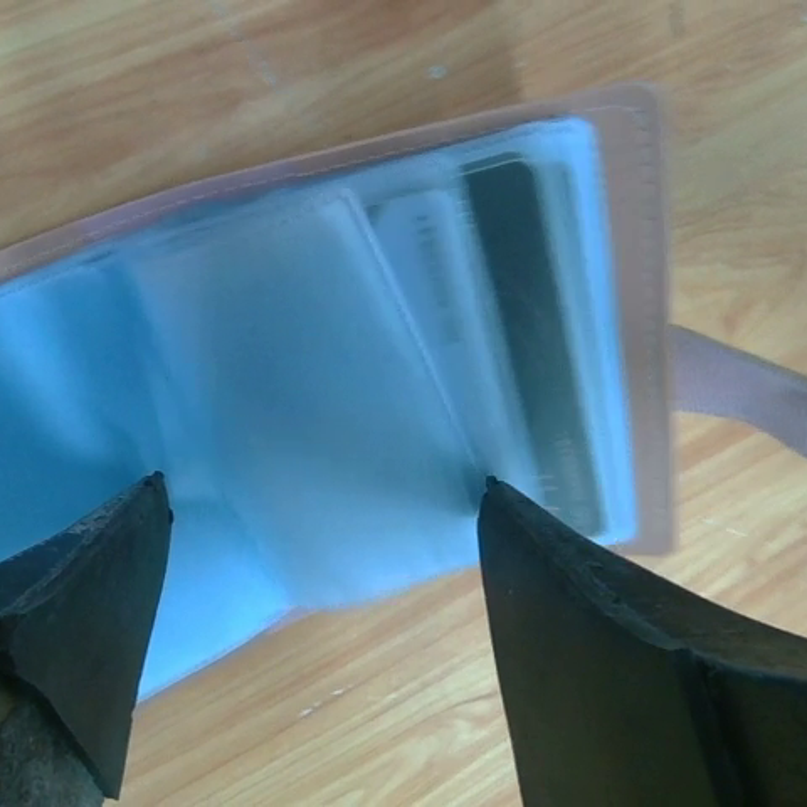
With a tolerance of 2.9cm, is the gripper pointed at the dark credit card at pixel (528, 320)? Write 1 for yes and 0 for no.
0
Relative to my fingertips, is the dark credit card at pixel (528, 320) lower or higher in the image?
Higher.
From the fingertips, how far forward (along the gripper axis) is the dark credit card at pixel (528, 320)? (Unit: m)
0.015m.
